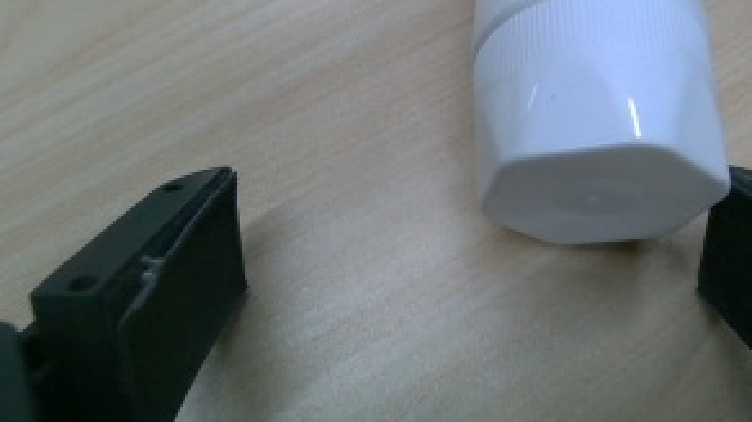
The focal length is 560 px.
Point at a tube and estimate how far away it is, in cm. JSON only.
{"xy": [601, 140], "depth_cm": 7.3}
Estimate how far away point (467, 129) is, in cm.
12.0
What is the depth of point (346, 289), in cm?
10.5
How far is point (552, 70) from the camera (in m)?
0.08
